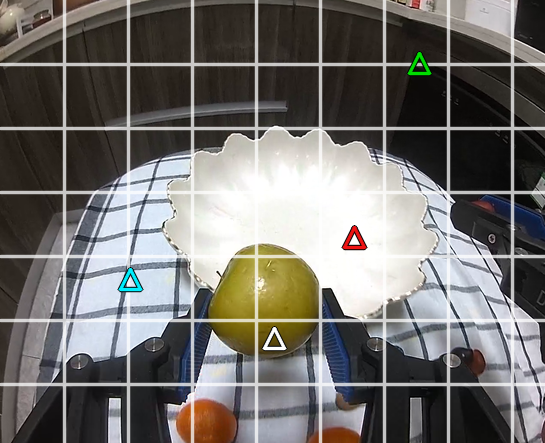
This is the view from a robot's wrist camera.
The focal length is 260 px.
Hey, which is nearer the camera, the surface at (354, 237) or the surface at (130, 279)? The surface at (130, 279).
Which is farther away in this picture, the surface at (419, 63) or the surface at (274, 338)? The surface at (419, 63).
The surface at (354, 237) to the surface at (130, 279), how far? 26.4 centimeters.
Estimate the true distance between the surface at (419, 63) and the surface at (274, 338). 88.7 centimeters.
